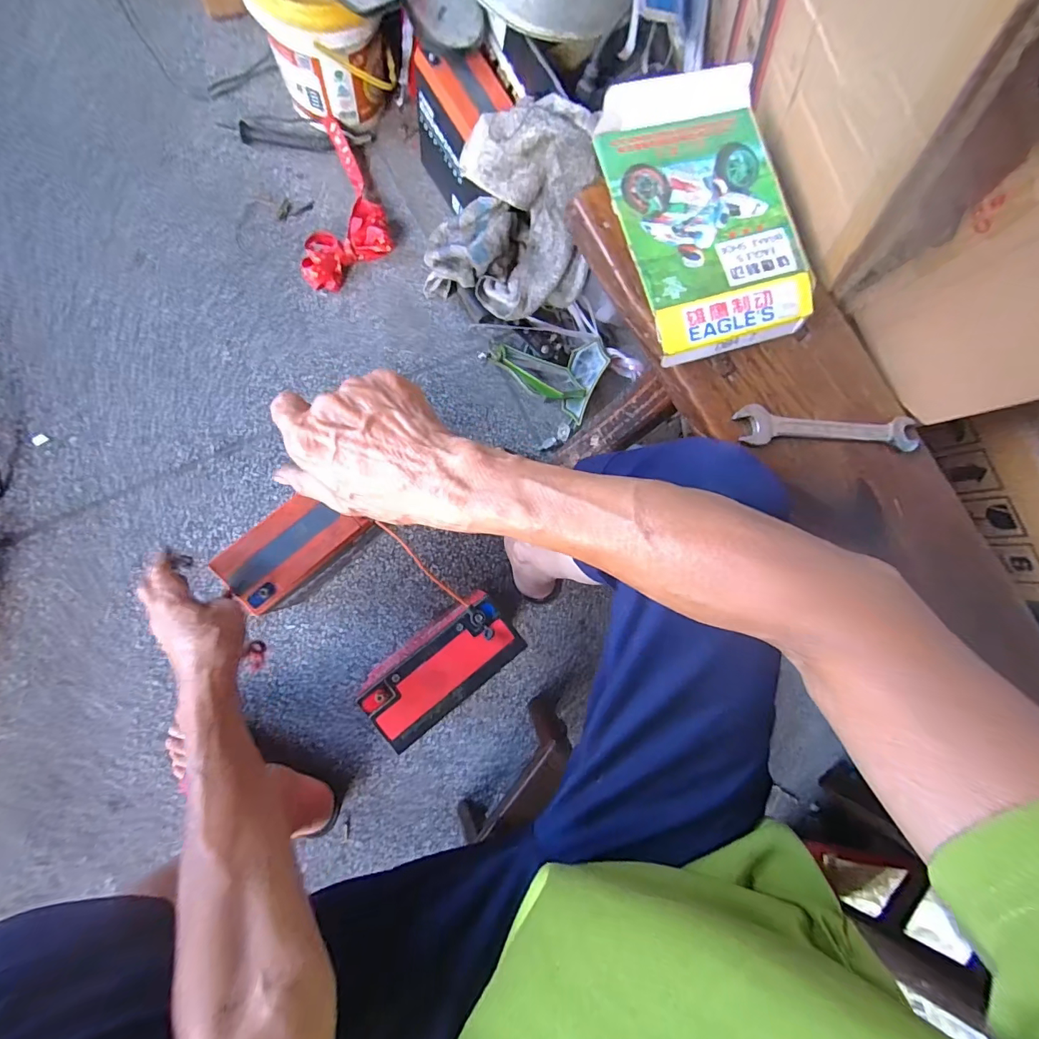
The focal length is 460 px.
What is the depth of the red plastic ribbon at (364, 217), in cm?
70.2
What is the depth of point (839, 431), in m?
0.324
